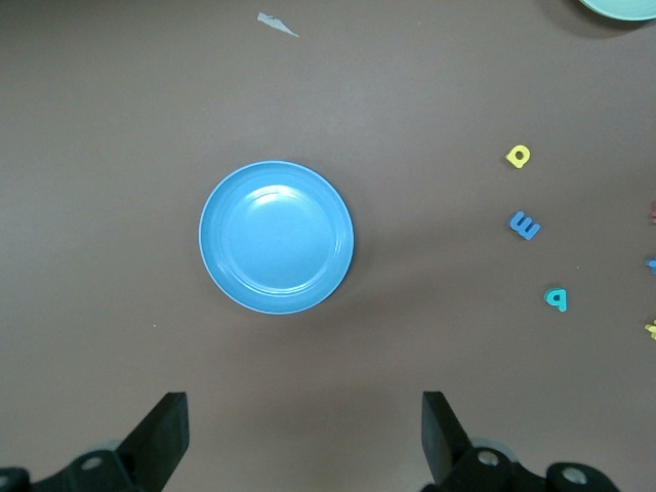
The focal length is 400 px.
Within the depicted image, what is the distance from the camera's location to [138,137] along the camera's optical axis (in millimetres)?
510

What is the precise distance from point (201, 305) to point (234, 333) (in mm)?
60

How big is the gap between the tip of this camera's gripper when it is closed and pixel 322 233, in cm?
36.4

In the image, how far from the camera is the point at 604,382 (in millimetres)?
554

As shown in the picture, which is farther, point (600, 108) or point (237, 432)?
point (237, 432)

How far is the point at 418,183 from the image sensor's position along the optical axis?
1.680 ft

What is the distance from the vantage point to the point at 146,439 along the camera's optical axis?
0.383ft

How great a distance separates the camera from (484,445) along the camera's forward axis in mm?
574

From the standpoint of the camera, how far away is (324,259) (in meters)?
0.524

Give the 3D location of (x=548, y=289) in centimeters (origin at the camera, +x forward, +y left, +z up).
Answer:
(53.2, -29.4, -5.3)

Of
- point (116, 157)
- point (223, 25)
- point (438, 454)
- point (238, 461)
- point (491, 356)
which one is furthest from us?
point (238, 461)

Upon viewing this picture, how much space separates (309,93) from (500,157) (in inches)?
10.06

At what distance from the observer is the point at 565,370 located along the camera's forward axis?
55.2cm

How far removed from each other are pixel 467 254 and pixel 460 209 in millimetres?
61

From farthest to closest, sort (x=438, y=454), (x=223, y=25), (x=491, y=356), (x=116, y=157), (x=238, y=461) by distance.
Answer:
(x=238, y=461) → (x=491, y=356) → (x=116, y=157) → (x=223, y=25) → (x=438, y=454)

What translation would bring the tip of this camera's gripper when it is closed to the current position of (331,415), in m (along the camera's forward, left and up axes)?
(0.411, -0.011, -0.178)

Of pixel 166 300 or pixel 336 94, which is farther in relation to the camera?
pixel 166 300

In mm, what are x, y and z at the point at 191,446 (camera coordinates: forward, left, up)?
(590, 210, -293)

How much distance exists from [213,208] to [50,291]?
27.1 cm

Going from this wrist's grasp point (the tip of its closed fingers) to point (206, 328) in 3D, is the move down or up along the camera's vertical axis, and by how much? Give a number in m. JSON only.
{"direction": "down", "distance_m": 0.047}

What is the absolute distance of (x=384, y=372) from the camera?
1.839 feet

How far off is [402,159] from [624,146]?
0.280 meters

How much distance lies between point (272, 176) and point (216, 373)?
29.1cm

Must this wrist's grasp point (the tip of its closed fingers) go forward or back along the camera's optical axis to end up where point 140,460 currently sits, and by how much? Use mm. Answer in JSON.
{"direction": "back", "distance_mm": 49}

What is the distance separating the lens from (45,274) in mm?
548

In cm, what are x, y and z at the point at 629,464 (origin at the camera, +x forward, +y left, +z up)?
(57.5, -43.4, -31.2)
